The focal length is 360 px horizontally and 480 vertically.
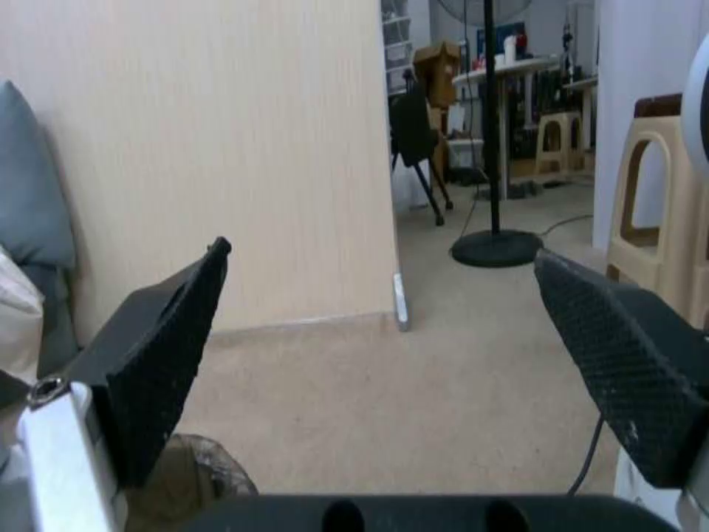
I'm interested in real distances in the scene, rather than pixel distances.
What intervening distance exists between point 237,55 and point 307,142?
0.293 meters

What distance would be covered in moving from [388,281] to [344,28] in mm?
616

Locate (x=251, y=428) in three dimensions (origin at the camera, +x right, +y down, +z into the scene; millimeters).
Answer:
(-240, 280, 826)

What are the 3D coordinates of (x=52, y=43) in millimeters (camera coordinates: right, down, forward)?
(-966, -531, 1137)

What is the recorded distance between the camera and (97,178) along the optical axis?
1203 mm

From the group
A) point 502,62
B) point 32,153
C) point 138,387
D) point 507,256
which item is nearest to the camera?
point 138,387

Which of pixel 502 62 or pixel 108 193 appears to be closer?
pixel 108 193

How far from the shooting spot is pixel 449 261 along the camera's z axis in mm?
1612

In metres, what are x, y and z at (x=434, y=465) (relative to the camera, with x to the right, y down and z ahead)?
(0.145, 0.276, 0.660)

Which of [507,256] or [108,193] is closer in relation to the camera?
[108,193]

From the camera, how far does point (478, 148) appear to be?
3305mm

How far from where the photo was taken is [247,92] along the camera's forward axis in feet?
3.734

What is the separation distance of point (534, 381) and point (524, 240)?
871 millimetres

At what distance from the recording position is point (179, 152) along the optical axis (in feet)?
3.864

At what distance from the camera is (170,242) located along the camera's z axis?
1.231m

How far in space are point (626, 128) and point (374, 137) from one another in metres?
0.934

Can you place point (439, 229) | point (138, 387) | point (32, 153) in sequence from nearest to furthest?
point (138, 387), point (32, 153), point (439, 229)

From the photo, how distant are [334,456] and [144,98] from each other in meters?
1.036

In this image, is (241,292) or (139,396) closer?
(139,396)

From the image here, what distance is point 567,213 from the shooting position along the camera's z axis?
2.036m

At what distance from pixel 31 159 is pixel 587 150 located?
3988 millimetres

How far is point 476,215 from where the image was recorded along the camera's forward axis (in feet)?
7.471

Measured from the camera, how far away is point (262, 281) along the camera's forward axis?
4.074 feet
